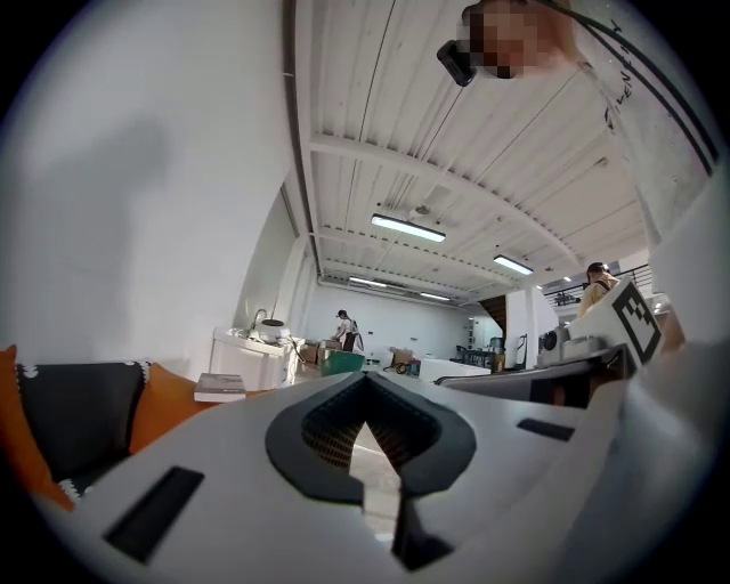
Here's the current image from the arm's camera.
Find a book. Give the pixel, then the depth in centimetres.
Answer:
(x=220, y=387), 40 cm
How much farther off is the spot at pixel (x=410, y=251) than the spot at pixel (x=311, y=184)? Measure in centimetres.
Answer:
About 156 cm further away.
